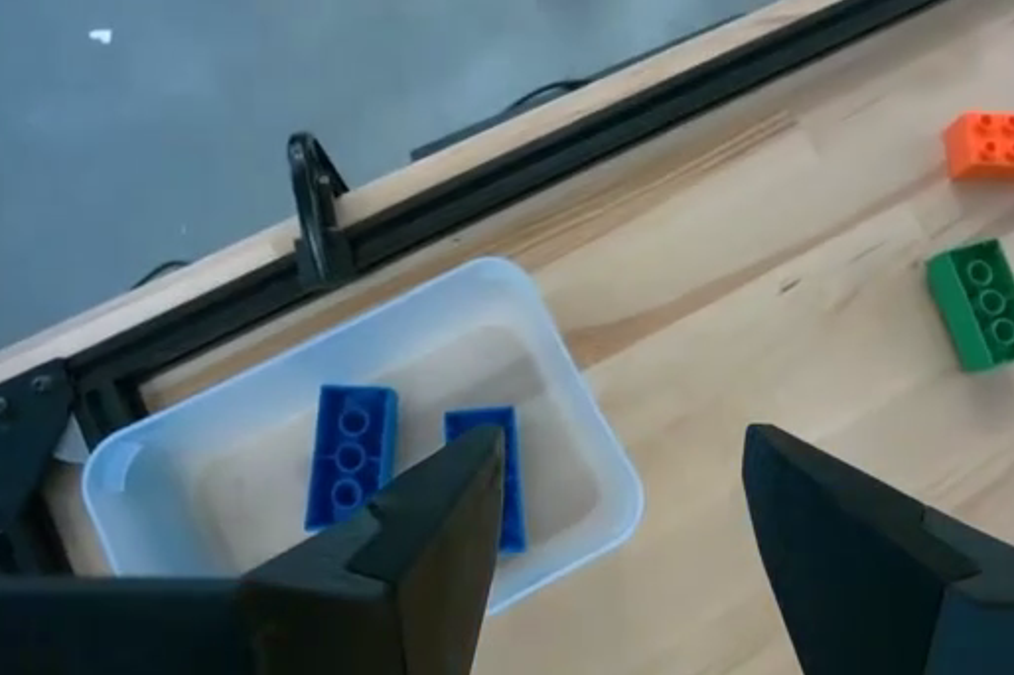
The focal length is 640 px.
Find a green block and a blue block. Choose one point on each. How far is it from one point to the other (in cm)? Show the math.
Green block: pixel (995, 336), depth: about 32.0 cm
Blue block: pixel (356, 441), depth: about 29.2 cm
Offset across the image: about 31.6 cm
Depth offset = 32.0 - 29.2 = 2.8 cm
Total distance = sqrt(offset across the image^2 + depth offset^2) = sqrt(31.6^2 + 2.8^2) = 31.7 cm
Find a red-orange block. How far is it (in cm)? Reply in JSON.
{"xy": [1003, 145], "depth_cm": 34.9}
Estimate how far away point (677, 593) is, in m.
0.304
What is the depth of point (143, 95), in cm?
125.1
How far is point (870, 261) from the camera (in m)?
0.348
